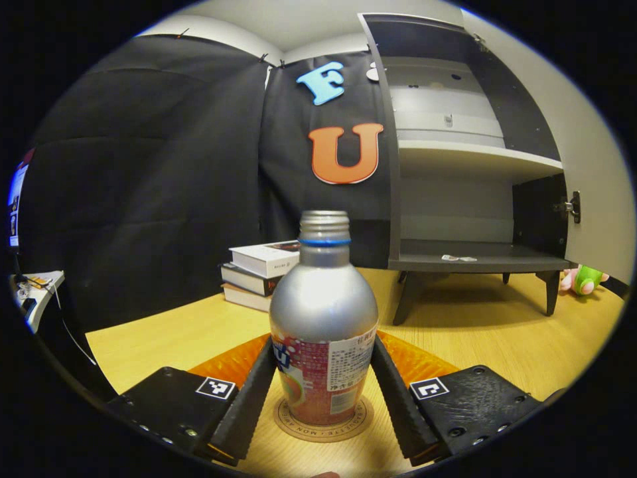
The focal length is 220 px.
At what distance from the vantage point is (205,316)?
1.162ft

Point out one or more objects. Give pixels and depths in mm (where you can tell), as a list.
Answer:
- silver bottle [324,311]: 86 mm
- pale door [597,199]
- round cork coaster [322,430]
- wooden table [505,344]
- cabinet leg [552,291]

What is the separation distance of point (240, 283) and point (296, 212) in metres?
0.500

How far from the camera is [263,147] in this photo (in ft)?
2.864

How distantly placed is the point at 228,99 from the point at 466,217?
3.575 ft

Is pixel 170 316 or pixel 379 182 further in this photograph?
pixel 379 182

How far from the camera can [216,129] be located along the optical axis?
2.355 ft

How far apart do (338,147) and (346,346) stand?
83.0cm

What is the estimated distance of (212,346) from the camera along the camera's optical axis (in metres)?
0.262

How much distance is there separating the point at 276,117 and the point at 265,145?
17.6cm

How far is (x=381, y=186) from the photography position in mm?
705

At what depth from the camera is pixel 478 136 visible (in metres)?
0.420

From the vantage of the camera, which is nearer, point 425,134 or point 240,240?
point 425,134

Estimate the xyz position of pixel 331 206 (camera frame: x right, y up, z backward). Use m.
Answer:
(0.048, 0.138, -0.794)

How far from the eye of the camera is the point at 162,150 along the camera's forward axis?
1.923ft

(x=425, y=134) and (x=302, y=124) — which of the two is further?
(x=302, y=124)

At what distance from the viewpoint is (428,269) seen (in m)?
0.298

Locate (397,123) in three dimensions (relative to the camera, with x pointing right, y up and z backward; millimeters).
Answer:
(226, 386, -504)
